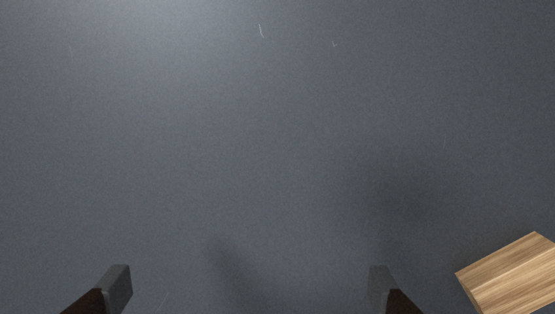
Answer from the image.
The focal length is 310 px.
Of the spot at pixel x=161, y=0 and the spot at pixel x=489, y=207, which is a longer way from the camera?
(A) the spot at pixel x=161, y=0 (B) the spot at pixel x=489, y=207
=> B
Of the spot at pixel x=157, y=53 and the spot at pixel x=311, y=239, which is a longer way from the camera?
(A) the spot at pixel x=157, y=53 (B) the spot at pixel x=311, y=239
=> B
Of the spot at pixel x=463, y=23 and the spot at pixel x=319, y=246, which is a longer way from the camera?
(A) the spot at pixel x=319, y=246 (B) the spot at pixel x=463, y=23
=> A
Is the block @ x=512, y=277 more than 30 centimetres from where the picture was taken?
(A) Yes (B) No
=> B
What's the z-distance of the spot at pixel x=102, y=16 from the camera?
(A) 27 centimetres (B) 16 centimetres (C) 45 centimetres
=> B
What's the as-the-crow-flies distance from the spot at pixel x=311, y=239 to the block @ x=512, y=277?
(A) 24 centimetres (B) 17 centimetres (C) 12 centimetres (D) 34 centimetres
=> C
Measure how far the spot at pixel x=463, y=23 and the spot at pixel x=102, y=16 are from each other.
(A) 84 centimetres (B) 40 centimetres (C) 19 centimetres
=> C
